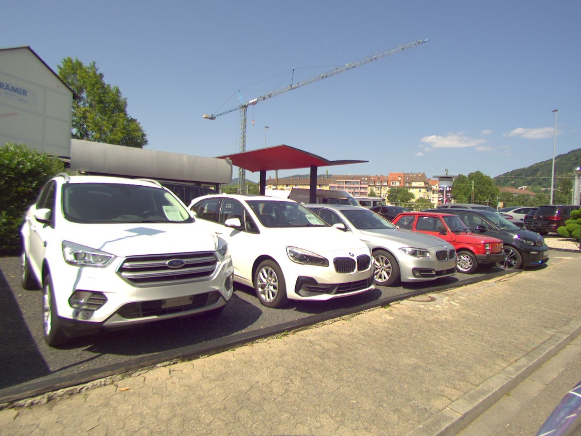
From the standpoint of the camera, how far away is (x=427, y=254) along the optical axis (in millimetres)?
6365

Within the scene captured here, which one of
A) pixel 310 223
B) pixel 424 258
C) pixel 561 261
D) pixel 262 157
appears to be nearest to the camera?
pixel 310 223

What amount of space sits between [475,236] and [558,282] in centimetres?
192

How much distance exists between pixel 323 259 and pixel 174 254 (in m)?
2.07

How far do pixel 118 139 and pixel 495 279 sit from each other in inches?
1668

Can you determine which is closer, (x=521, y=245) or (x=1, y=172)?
(x=1, y=172)

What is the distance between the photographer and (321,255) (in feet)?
15.6

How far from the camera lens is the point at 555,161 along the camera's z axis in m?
31.6

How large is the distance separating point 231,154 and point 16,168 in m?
14.8

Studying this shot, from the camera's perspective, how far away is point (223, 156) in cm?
2324

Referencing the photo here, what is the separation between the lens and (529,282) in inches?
302

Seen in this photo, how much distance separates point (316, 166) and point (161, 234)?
18439 mm

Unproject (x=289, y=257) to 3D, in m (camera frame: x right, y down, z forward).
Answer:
(-0.01, 0.49, 4.71)

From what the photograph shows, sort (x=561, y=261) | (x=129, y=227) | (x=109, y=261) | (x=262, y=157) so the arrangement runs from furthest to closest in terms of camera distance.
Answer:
(x=262, y=157) → (x=561, y=261) → (x=129, y=227) → (x=109, y=261)

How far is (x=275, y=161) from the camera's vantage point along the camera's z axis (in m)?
22.6

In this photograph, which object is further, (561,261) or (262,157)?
(262,157)

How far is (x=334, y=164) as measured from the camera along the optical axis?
79.1 feet

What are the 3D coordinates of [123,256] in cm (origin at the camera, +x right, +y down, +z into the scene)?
(-144, 32, 312)

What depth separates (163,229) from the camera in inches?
147

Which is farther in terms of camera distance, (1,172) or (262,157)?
(262,157)

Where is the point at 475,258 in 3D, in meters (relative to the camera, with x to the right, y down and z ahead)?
(4.15, 0.88, 8.09)

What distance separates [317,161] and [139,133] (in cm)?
3148

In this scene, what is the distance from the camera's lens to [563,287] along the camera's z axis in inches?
282
